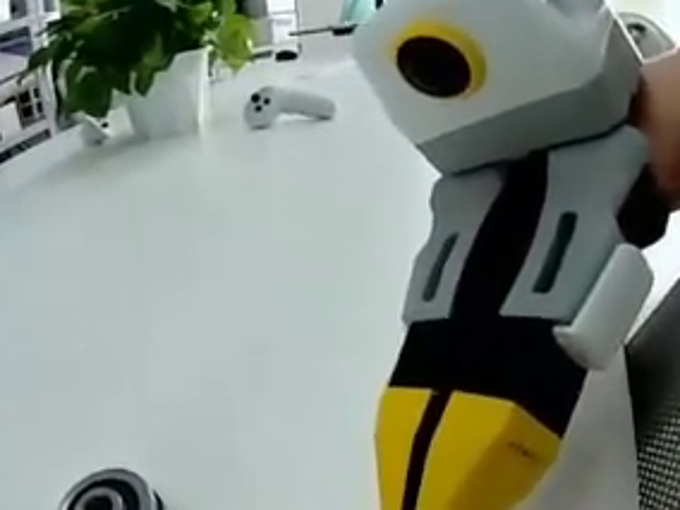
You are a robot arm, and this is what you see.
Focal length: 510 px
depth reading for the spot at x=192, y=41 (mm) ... 693
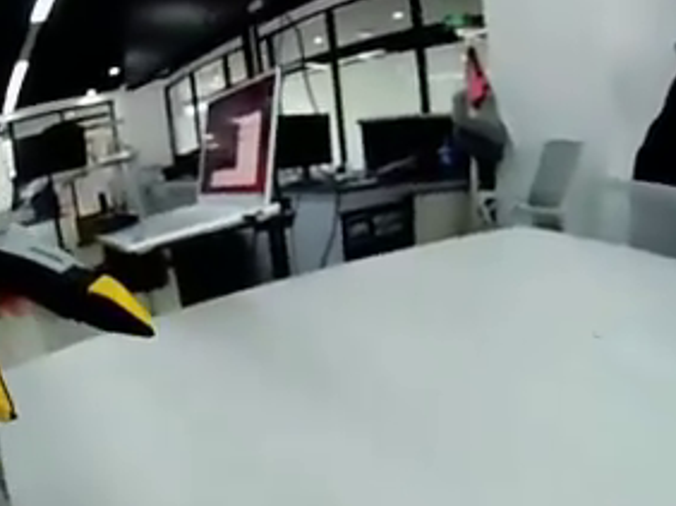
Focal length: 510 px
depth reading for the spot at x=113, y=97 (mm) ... 4488
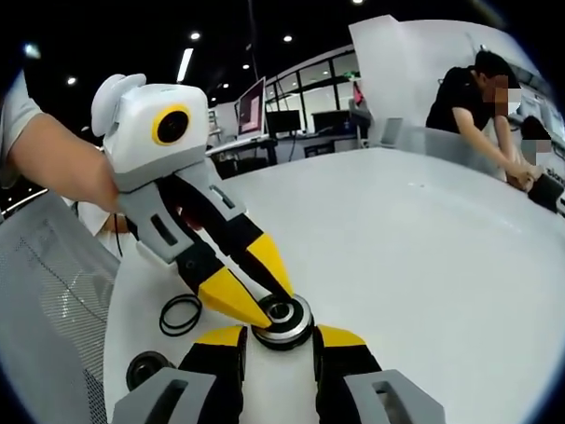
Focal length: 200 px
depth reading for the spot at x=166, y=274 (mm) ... 195
